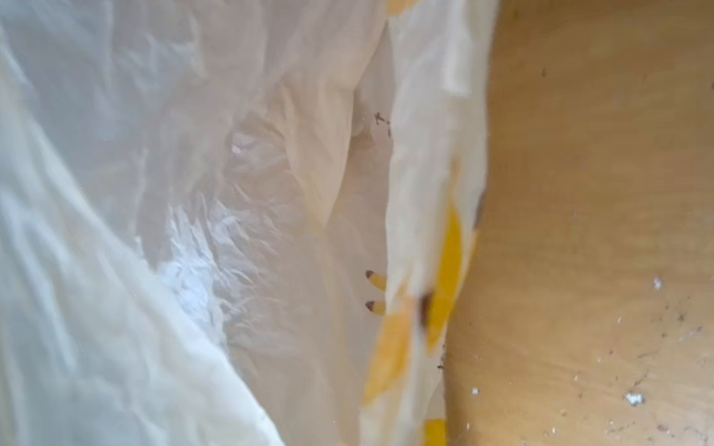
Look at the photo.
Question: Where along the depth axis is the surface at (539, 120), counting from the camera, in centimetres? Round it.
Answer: 24cm

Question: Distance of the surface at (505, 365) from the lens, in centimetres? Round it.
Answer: 27cm

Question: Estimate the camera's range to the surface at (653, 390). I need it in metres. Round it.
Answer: 0.21m

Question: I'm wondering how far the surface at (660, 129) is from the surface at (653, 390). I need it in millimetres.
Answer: 114mm

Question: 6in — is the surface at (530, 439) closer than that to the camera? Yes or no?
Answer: No

